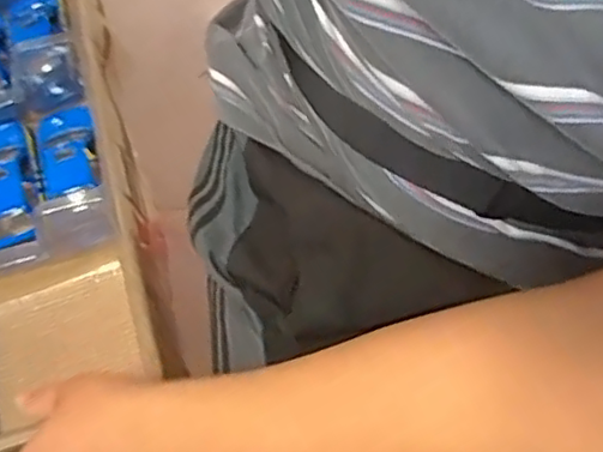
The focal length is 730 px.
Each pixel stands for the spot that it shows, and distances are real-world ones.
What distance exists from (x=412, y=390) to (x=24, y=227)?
0.403m

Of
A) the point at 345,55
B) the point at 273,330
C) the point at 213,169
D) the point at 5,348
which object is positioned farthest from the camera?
the point at 5,348

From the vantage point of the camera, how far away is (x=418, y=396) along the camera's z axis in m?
0.299

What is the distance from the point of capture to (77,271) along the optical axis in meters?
0.583

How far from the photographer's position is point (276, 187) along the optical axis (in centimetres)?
39.4

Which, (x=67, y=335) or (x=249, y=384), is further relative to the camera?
(x=67, y=335)

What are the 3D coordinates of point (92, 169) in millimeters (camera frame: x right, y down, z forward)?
(-164, -44, 569)

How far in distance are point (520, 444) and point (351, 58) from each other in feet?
0.557

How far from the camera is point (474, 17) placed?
248 mm

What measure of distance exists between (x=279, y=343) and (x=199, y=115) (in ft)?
2.125

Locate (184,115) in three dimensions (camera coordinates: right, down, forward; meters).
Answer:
(-0.159, -0.149, 0.981)

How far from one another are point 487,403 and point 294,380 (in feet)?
0.302

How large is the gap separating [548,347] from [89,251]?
0.404 metres

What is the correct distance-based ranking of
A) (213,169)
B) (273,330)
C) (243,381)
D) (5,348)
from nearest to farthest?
(243,381)
(273,330)
(213,169)
(5,348)

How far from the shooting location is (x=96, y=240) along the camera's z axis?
58.2 centimetres

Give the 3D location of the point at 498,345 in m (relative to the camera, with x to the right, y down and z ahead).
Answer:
(0.078, 0.048, 0.292)

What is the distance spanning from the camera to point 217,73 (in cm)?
44.3

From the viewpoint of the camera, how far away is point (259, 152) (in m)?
0.400

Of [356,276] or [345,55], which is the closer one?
[345,55]

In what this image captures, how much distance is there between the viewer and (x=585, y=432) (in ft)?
0.845

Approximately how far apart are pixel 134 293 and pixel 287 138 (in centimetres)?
15.3

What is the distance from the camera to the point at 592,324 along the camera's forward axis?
277 mm

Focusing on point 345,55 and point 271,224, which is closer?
point 345,55
